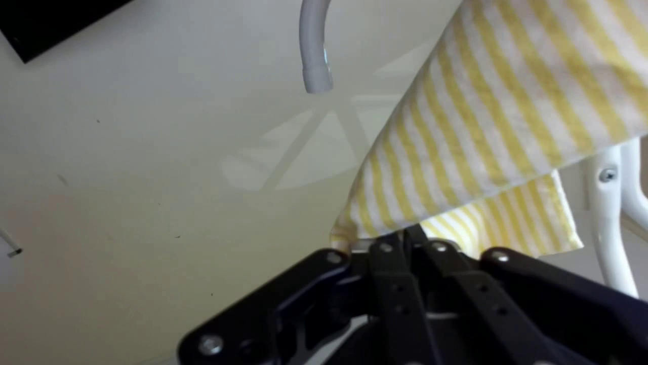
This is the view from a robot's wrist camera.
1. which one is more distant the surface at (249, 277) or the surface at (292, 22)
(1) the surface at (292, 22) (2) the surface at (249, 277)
2
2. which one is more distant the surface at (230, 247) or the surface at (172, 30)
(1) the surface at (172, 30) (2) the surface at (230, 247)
2
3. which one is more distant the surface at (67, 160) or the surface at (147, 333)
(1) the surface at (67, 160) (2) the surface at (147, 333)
2
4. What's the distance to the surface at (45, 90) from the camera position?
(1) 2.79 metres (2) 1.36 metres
2
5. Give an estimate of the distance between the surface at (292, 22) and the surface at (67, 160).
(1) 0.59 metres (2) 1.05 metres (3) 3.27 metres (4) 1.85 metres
2
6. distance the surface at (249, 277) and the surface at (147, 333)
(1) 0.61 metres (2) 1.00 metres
1
